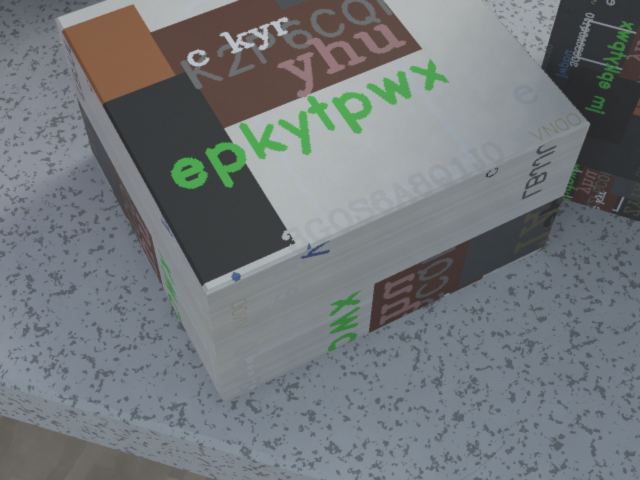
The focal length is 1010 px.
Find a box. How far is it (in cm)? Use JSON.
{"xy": [317, 161], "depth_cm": 25.2}
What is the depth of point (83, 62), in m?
0.27
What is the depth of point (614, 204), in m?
0.32
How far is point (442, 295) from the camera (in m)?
0.30
